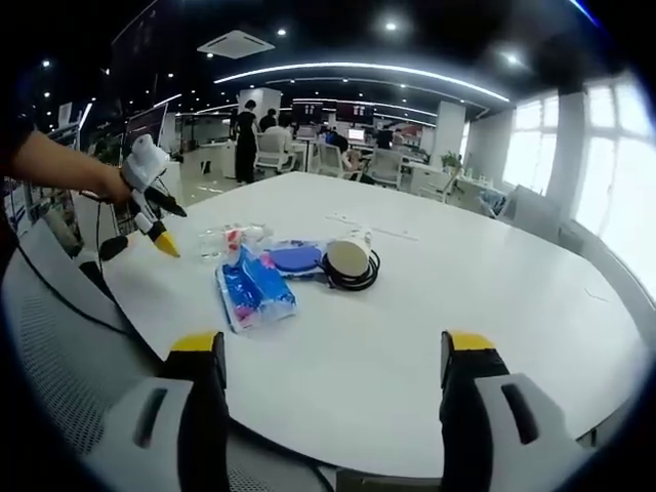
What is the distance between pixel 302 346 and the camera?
25.4cm

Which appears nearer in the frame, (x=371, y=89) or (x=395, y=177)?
(x=395, y=177)

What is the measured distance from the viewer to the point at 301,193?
0.871 meters

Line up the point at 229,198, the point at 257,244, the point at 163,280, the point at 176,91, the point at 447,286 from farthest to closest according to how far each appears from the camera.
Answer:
the point at 176,91
the point at 229,198
the point at 257,244
the point at 447,286
the point at 163,280

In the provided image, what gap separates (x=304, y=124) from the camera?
11.006ft

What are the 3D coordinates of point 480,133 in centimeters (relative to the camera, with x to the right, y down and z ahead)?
(386.1, -281.6, 410.8)

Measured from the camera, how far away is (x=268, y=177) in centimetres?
304.3

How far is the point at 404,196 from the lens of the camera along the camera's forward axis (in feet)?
3.410

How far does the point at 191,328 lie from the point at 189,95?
7039 millimetres

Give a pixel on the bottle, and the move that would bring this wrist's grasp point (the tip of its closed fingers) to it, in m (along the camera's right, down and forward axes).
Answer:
[228, 240], offset (-0.217, -0.059, 0.269)

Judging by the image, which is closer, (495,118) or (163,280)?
(163,280)

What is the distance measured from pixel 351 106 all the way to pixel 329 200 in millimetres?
2861

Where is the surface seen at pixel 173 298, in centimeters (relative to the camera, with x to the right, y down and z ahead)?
(-26.2, 9.4, 28.1)

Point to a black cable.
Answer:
(354,285)

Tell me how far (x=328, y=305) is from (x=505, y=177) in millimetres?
4559

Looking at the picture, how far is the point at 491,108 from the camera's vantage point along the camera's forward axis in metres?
3.461

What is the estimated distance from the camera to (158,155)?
0.228 m

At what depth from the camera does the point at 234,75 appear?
12.712ft

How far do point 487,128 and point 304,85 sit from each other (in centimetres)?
497.7
